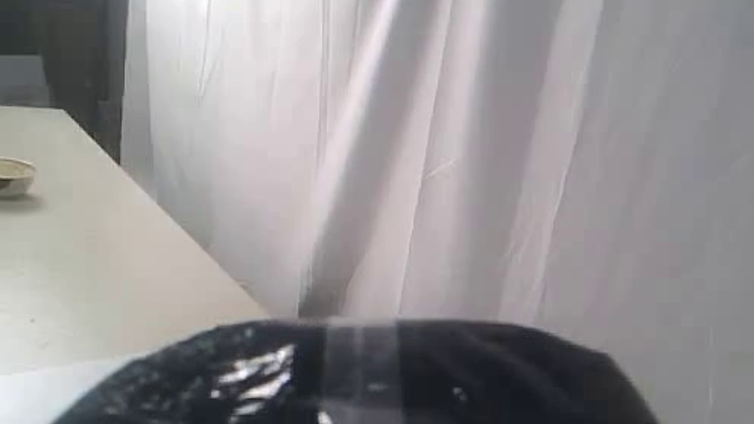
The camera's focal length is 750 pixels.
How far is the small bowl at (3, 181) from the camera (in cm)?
163.1
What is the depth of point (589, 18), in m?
0.729
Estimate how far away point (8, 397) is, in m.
0.953
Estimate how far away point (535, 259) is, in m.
0.845
